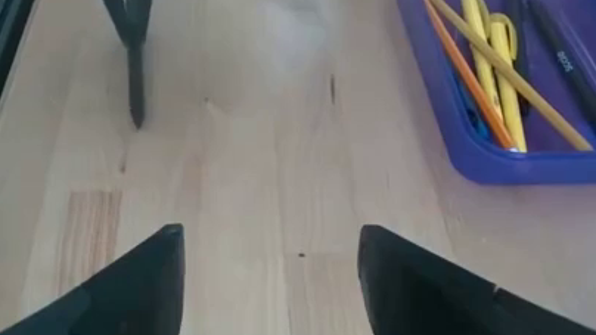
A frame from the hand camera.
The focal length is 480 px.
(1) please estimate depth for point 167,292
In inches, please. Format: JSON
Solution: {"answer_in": 3.3}
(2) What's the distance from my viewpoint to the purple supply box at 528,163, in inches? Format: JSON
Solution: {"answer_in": 11.0}
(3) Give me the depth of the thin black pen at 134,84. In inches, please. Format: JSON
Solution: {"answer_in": 12.4}
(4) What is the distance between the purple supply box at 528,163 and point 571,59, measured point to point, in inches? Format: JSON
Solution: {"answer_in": 5.5}
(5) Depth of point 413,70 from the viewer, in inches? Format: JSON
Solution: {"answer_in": 14.1}
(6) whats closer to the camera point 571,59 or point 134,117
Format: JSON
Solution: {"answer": "point 134,117"}
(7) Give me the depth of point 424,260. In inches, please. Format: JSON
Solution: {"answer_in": 3.5}
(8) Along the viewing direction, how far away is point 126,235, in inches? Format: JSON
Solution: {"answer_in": 10.2}
